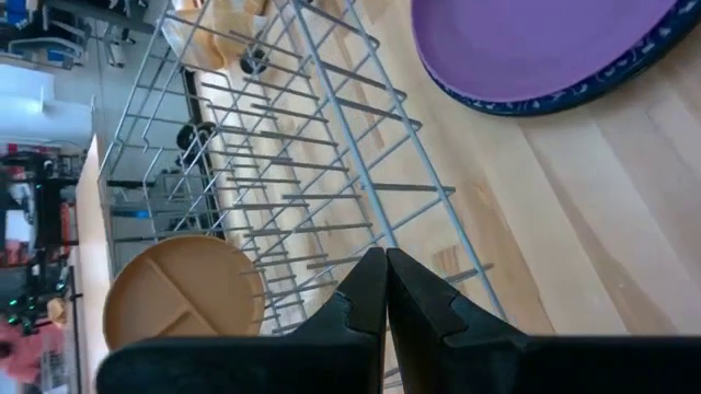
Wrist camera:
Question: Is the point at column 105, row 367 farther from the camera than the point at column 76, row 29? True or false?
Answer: False

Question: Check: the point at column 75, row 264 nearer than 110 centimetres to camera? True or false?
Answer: False

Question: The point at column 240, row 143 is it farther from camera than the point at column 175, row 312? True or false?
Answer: True

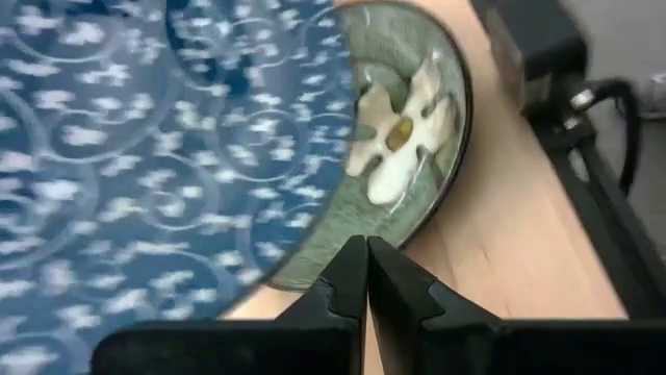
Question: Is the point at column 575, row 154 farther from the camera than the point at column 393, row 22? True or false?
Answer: False

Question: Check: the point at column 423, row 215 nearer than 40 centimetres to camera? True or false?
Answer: True

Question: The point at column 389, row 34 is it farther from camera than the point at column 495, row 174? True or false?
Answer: True

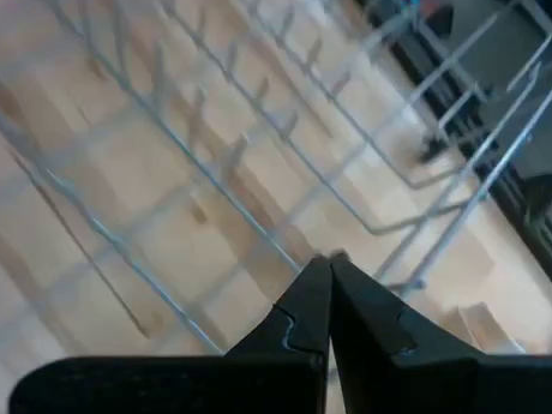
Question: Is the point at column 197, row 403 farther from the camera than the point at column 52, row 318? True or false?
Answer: False

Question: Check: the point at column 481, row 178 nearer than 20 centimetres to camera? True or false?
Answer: False

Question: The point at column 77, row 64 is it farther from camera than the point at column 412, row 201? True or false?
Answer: False

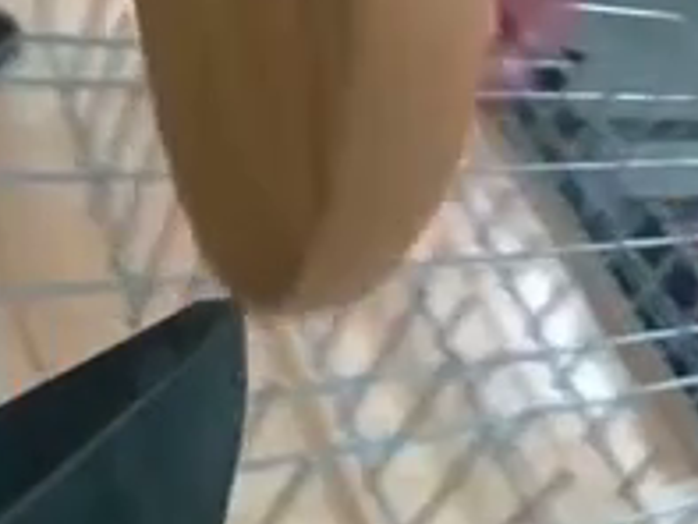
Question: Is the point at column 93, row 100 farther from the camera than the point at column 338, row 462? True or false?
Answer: True

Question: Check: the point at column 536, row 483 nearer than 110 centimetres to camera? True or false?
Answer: True

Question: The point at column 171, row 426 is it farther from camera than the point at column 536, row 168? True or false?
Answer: False

